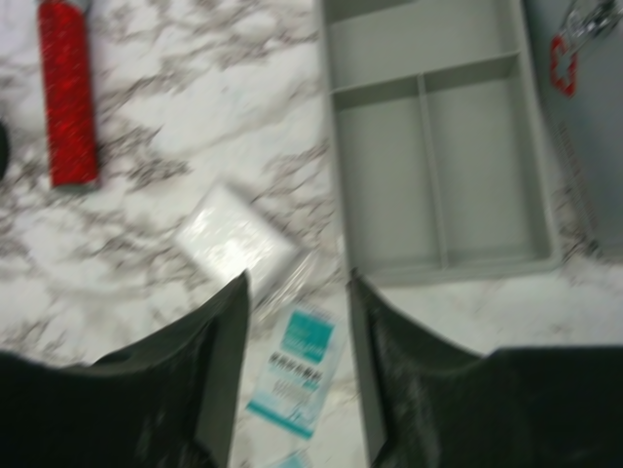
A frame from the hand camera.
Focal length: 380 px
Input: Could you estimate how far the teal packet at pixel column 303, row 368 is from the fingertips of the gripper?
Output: About 181 millimetres.
